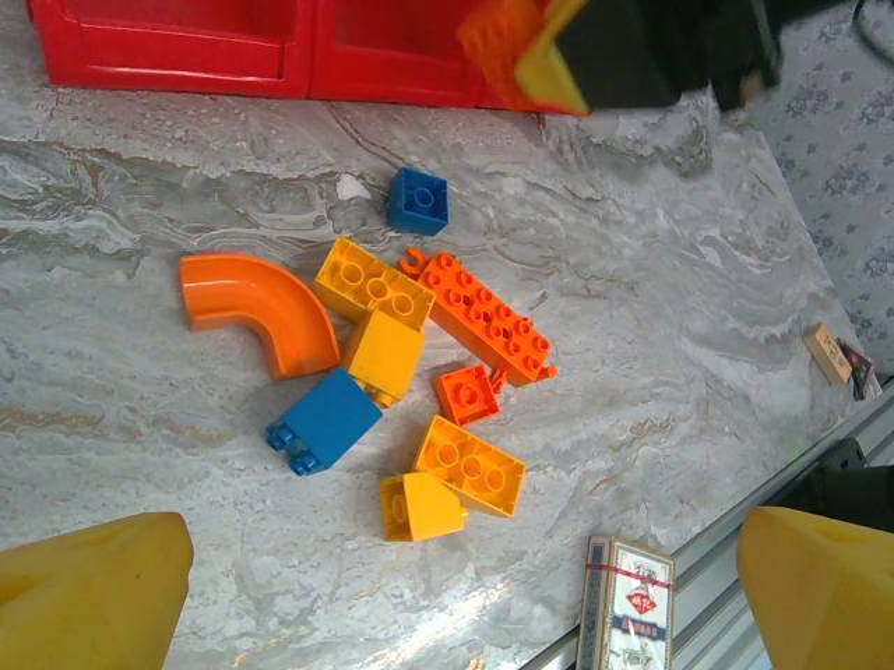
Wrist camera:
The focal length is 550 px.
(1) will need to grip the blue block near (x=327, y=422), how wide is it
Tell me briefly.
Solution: The blue block near (x=327, y=422) measures 3.1 cm across.
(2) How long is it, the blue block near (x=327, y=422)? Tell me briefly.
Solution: The longest side of the blue block near (x=327, y=422) is approximately 4.6 cm.
